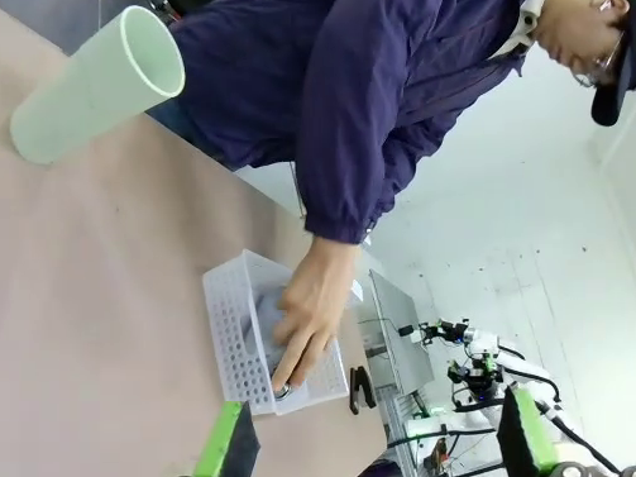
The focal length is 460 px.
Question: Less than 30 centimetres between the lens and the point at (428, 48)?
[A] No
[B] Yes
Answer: A

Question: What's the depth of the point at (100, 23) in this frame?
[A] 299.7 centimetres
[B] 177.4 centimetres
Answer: B

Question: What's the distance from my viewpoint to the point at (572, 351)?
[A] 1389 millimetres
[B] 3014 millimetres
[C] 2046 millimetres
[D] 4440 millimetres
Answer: B

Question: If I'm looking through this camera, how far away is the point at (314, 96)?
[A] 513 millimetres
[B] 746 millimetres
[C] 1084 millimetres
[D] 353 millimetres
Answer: A

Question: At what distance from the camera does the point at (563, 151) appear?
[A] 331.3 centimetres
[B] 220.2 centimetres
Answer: A

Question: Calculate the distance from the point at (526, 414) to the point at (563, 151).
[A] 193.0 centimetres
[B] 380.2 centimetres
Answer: B

